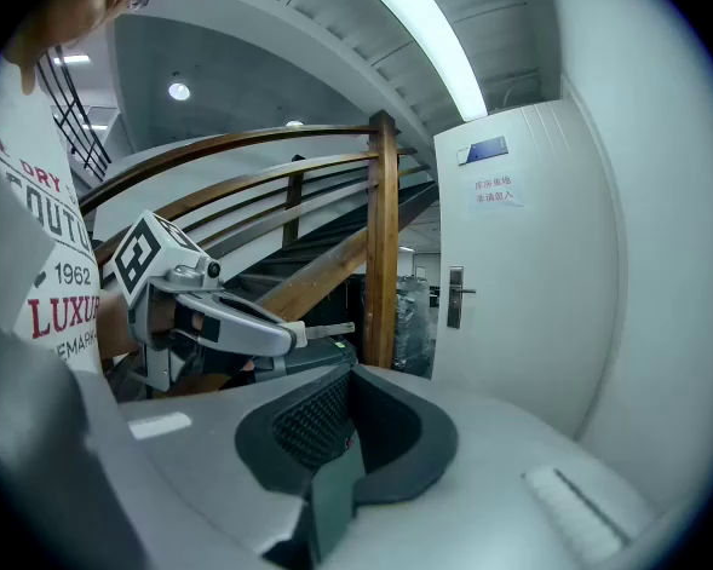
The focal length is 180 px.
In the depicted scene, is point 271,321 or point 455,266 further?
point 455,266

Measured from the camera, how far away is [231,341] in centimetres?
13.4

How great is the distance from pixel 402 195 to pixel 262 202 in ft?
5.466

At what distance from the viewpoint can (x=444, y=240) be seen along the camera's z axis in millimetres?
995

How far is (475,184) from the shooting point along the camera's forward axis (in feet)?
2.728

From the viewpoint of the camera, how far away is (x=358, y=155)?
100.6 centimetres

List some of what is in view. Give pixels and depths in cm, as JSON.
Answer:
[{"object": "lock plate", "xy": [455, 298], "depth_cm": 95.0}]

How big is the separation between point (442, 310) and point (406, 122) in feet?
5.068

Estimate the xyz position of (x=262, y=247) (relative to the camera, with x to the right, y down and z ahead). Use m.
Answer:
(-1.158, -0.453, 2.078)

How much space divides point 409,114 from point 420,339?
7.096 ft

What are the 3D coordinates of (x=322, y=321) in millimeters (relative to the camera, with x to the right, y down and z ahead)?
(-304, 328, 1620)

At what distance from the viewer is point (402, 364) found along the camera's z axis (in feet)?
5.520

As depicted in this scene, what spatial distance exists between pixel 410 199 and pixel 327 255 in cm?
118.7

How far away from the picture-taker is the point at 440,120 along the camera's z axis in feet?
4.350

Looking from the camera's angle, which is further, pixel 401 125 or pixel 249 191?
pixel 249 191

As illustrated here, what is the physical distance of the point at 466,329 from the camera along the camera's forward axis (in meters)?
0.908

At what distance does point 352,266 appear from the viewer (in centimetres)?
118.5
